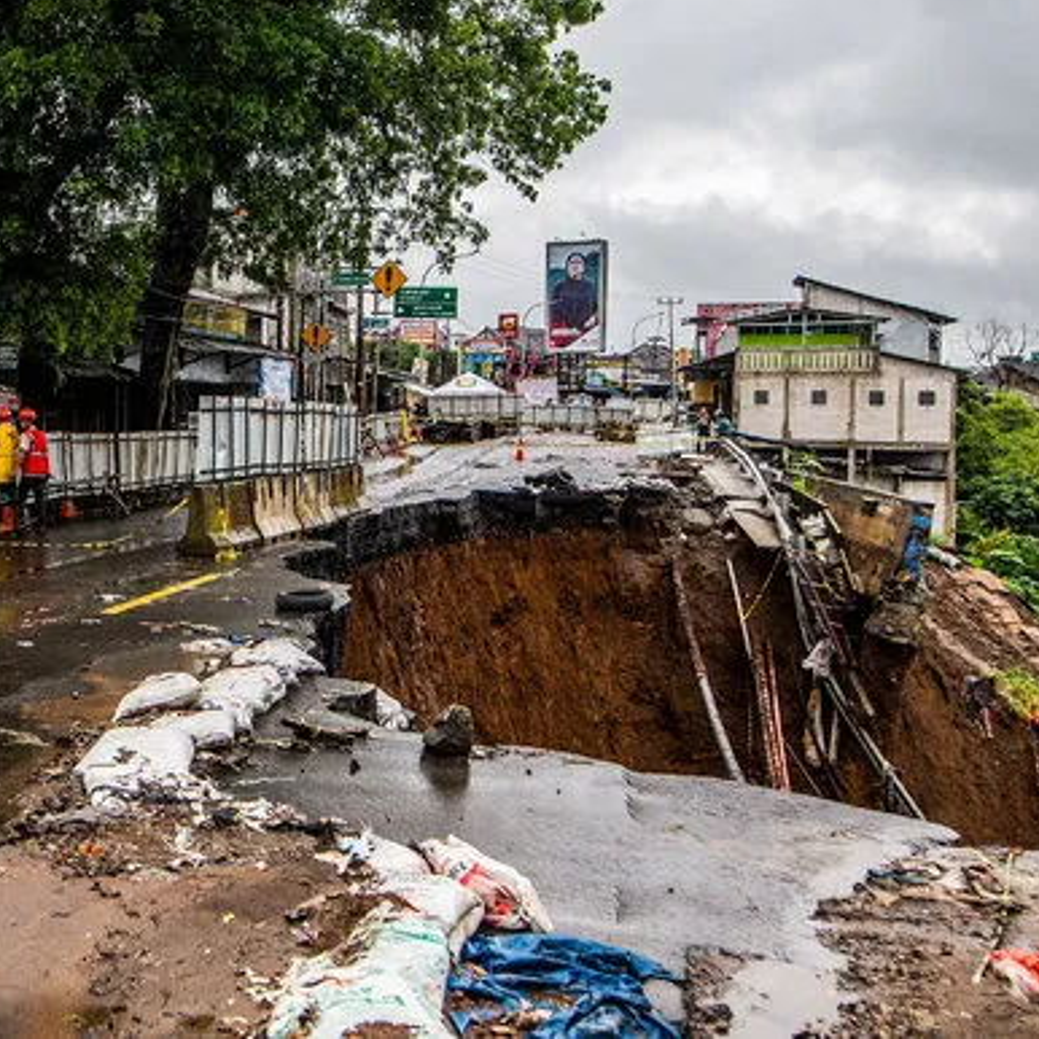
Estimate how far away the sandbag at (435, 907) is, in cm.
376.2
